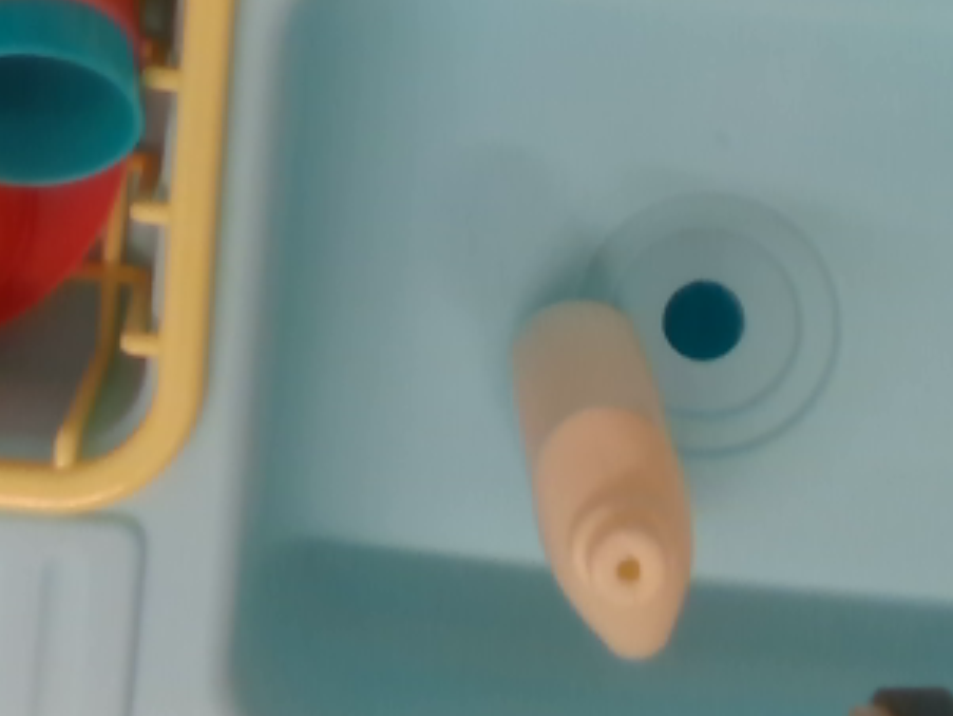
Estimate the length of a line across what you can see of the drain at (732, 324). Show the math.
True size ≈ 5.7 cm
Edge pixels: (663, 204), (790, 424)
Size in the image = √((790 - 663)² + (424 - 204)²) = 254 px
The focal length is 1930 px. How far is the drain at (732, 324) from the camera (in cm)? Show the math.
Distance from the camera = focal length × true size / size in the image = 1930 × 5.7 / 254 = 43.3 cm
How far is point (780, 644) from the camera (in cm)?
43.1
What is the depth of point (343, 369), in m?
0.430
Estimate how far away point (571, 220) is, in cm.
42.9
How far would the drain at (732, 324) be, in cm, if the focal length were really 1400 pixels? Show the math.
Distance from the camera = focal length × true size / size in the image = 1400 × 5.7 / 254 = 31.4 cm
